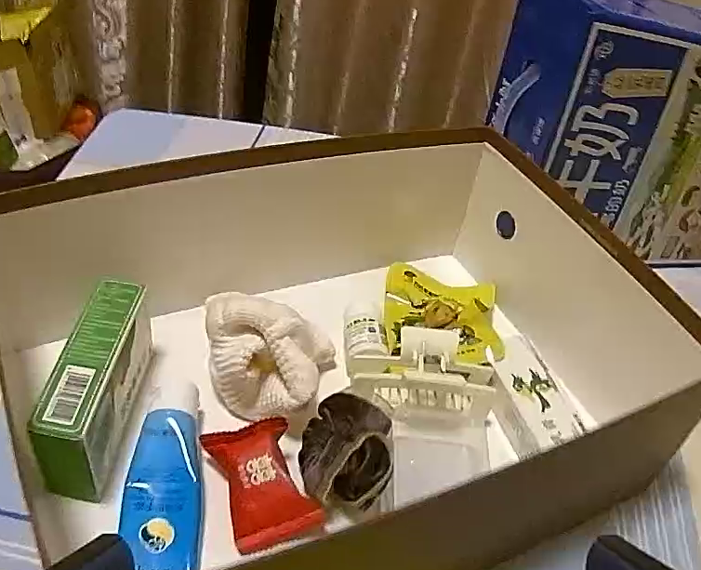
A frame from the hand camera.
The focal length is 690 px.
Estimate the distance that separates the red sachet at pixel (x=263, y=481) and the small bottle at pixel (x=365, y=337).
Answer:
Just about 12.4 cm.
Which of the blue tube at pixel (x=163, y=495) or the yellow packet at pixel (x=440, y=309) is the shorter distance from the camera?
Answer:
It looks like the blue tube is nearer.
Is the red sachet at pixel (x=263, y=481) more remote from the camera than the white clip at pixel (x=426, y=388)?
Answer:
no
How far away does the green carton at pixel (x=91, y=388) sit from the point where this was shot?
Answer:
That's 32.9 cm.
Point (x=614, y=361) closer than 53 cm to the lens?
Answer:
yes
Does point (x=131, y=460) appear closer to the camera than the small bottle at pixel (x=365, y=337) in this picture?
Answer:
yes
